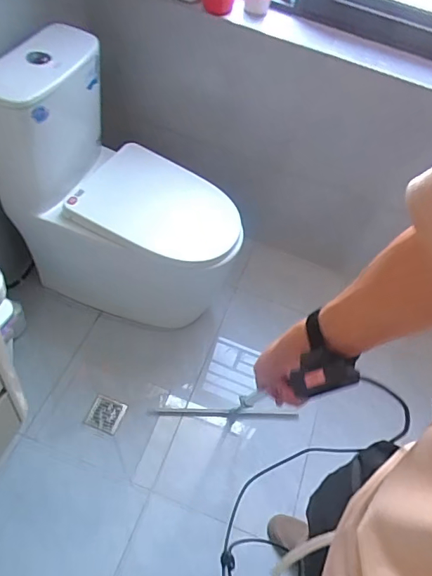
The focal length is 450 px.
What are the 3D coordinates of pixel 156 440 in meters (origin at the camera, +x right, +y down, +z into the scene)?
(-0.181, 0.469, 1.370)

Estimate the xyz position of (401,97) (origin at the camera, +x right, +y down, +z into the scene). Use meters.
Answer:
(0.577, -0.592, 1.460)

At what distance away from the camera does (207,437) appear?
1396 millimetres

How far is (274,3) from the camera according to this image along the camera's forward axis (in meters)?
1.488

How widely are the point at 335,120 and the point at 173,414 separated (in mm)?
1119

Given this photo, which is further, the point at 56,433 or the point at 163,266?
the point at 163,266

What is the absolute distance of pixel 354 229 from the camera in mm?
2036

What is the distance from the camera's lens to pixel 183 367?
1568 millimetres

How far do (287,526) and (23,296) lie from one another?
1.116 m

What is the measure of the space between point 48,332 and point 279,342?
3.871 ft

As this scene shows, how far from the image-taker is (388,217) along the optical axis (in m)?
1.973

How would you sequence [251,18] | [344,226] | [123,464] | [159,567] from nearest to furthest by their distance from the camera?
[159,567], [123,464], [251,18], [344,226]

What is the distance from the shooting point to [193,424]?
4.633 ft

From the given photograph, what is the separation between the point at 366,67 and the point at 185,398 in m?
1.155

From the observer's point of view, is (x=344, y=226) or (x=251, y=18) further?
(x=344, y=226)

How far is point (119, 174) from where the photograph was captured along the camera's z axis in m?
1.404

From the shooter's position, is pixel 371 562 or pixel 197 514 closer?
pixel 371 562

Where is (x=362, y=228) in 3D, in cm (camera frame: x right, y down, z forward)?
(64.4, -26.1, 203.0)

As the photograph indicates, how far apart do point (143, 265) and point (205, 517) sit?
0.810m

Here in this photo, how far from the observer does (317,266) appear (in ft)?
6.390

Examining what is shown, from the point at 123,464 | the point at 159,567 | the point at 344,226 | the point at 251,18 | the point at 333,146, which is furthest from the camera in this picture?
the point at 344,226

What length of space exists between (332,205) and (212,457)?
3.817 feet

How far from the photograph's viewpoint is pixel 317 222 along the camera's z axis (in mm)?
2047
